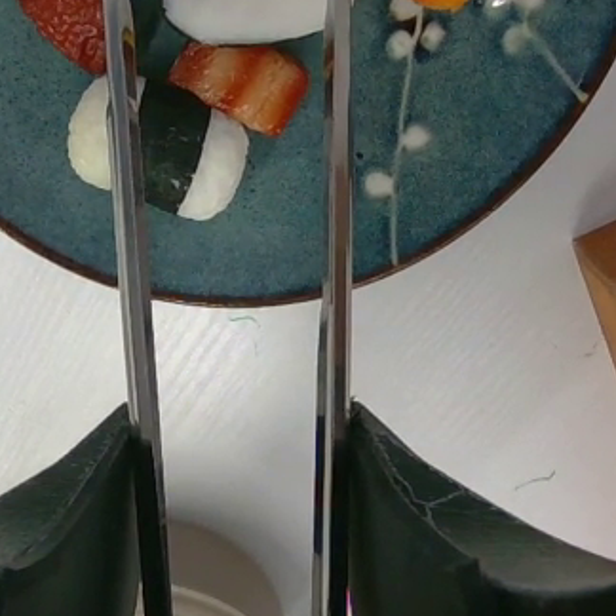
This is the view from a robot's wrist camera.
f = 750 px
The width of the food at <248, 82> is 1.9 centimetres.
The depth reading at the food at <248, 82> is 19.8 centimetres.
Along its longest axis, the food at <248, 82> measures 3.3 centimetres.
